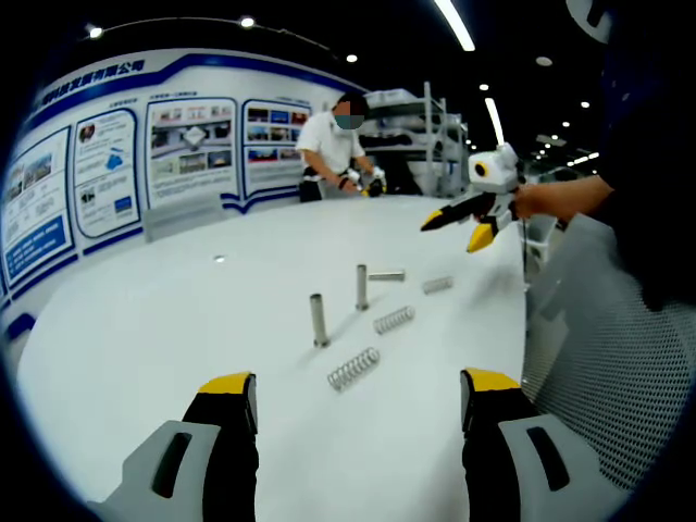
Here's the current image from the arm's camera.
> Compared to the spot at pixel 357,321, how much farther from the lens is the spot at pixel 190,193?
Around 1.371 meters deeper.
> distance camera the spot at pixel 519,325
The camera is 0.238 meters from the spot at pixel 519,325.
> How much distance lies between the spot at pixel 199,111 and the spot at pixel 190,193, point to point?
About 0.799 meters apart.
> Give me the direct distance from the spot at pixel 519,325 to the spot at pixel 190,210.
It comes to 1.200 meters.
> Please report the distance between the lens and the spot at pixel 393,124.
The spot at pixel 393,124 sits about 2.226 meters away.
